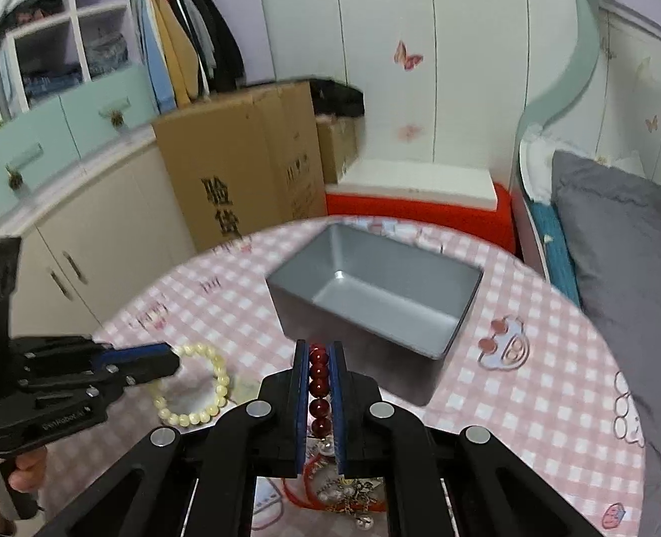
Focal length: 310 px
1. How far from the camera would you say point x=452, y=310 is? (in m) Just the number.
0.258
2. How far from the camera would you say point x=547, y=87 is? (in m) Just the number.
0.878
3. How far from the camera would you say point x=135, y=234 is? (in m) Just the number.
0.882
4. How far from the camera would you say point x=474, y=360 is? (in m) Just the number.
0.229
5. How far from the camera would you say point x=379, y=429 is? (in m) Just the number.
0.073
6. How far from the camera would you say point x=238, y=246 is? (in m) Just the number.
0.385
7. How far away from the viewer does point x=512, y=253 sit? (in m) Just the number.
1.077
